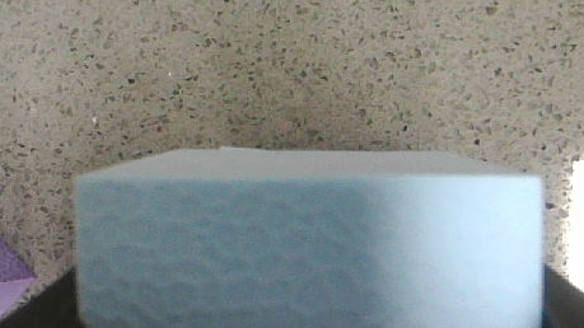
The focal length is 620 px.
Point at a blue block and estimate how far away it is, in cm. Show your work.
Pixel: (294, 301)
Endpoints: (79, 301), (541, 301)
Apparent size = 541 − 79 = 462 px
Actual size ≈ 6.0 cm
Depth = focal length × actual size ÷ apparent size = 620 × 6.0 ÷ 462 = 8.1 cm
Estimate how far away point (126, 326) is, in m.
0.081
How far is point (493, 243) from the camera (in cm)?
8.1
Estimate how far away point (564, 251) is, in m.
0.196
